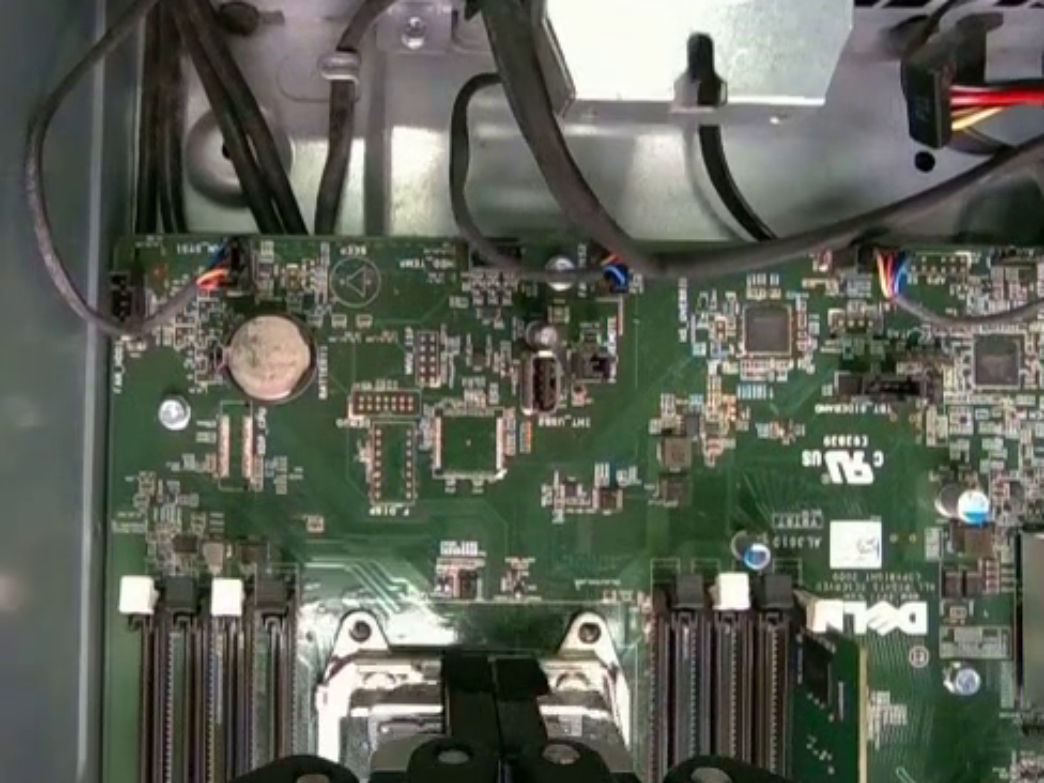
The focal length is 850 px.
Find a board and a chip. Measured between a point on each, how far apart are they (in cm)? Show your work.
Board: at (505, 456), depth ≈ 20.8 cm
Chip: at (766, 324), depth ≈ 21.0 cm
Difference across the image ≈ 7.3 cm
Depth difference = 21.0 - 20.8 = 0.2 cm
Total distance = √(difference across the image² + depth difference²) = √(7.3² + 0.2²) = 7.3 cm
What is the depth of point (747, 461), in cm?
20.9
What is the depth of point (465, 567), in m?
0.207
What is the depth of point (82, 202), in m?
0.196
